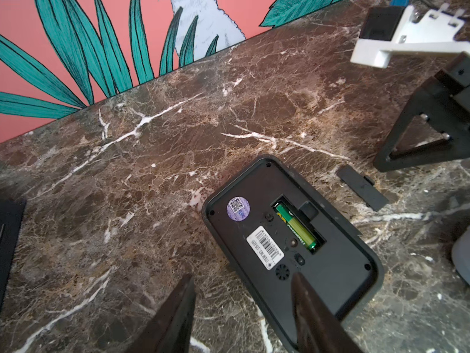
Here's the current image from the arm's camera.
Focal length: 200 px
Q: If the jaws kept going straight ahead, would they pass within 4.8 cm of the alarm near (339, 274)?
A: No.
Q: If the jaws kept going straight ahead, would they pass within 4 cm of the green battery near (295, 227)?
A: No.
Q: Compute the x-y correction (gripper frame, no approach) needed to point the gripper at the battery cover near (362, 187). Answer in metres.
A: 0.139 m right / 0.029 m down.
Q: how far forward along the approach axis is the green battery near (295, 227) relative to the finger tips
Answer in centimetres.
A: Approximately 8.3 cm.
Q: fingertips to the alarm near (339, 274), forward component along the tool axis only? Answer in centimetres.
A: Approximately 4.6 cm.
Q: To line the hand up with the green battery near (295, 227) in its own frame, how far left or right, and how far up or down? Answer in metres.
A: 0.052 m right / 0.042 m down.
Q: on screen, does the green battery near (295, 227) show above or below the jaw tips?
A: Above.
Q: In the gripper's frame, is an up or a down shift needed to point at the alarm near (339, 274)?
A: Down.
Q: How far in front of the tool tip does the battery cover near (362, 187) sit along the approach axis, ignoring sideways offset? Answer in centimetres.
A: Approximately 13.1 cm.
